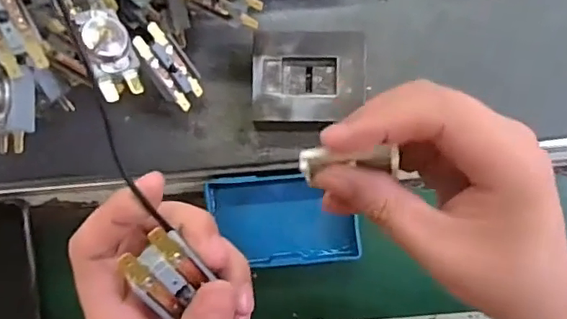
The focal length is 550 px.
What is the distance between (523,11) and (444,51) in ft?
0.22

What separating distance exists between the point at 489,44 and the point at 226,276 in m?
0.29

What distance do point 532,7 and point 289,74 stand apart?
0.19 m

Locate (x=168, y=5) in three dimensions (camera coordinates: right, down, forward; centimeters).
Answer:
(-8.2, -10.8, 40.8)

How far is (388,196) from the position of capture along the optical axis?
218 millimetres

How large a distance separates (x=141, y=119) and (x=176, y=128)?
0.089 ft

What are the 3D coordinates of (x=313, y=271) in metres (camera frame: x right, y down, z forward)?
(0.024, 0.090, 0.430)

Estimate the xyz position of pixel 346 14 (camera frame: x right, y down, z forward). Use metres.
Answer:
(0.047, -0.107, 0.429)

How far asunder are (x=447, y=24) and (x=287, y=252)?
8.28 inches

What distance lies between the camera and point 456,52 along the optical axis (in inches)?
16.72

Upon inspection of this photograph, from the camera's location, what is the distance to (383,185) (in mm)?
219

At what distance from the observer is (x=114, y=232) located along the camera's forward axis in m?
0.22

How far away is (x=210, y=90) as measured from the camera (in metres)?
0.42

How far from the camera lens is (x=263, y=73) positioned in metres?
0.40

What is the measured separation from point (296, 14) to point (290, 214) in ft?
0.50

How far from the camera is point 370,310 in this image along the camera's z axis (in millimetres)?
425

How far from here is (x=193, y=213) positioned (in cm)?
23.3

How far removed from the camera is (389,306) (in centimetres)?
42.2
